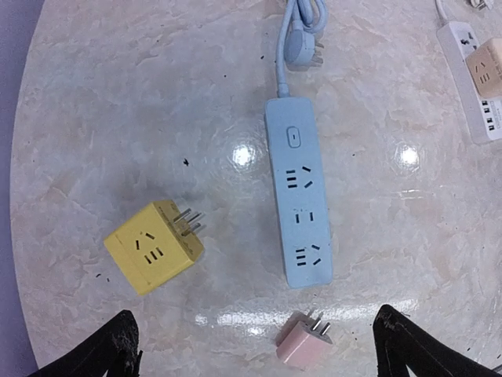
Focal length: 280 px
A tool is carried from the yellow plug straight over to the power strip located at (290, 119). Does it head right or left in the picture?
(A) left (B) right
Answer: B
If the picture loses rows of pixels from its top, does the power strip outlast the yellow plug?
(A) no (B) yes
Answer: A
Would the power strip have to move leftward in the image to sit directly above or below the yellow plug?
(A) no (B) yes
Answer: B
